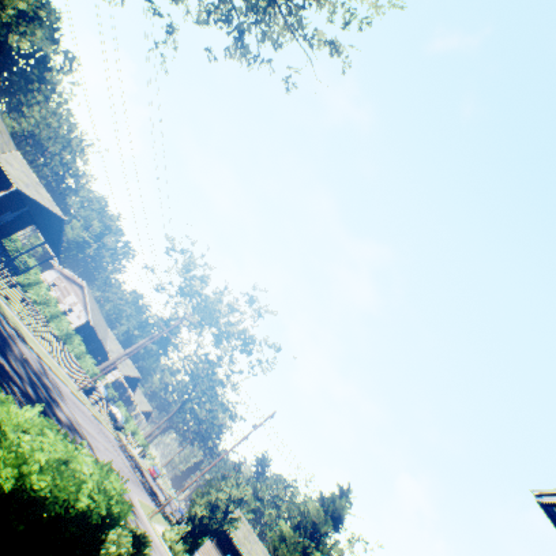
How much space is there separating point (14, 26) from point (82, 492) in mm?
67698

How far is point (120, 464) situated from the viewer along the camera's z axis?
120 ft

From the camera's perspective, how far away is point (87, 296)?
5909cm

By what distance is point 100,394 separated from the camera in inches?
1827

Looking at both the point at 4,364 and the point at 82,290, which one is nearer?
the point at 4,364

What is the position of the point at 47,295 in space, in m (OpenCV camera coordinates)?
(-25.27, 1.71, 46.69)

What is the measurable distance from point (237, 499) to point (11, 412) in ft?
116

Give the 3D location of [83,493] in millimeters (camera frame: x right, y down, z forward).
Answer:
(-2842, 3121, 6477)

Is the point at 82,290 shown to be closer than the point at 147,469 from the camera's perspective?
Yes

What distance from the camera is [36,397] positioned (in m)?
18.2

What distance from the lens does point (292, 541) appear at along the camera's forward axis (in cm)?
5456

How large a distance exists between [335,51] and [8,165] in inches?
1178

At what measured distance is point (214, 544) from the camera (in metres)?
44.1

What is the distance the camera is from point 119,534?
1266 centimetres

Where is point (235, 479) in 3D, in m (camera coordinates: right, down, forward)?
(-3.42, 15.51, 35.18)

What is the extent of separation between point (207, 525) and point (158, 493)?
35.8m

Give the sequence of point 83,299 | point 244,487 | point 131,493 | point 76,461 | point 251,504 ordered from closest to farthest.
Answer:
point 76,461, point 131,493, point 244,487, point 83,299, point 251,504

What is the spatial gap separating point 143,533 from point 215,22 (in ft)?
72.6

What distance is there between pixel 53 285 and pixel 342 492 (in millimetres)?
49816

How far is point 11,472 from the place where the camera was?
4.46 meters

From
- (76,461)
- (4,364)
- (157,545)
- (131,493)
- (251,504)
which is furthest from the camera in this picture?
(251,504)

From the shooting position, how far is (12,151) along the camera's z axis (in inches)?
1576

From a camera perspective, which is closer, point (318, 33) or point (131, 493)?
point (318, 33)
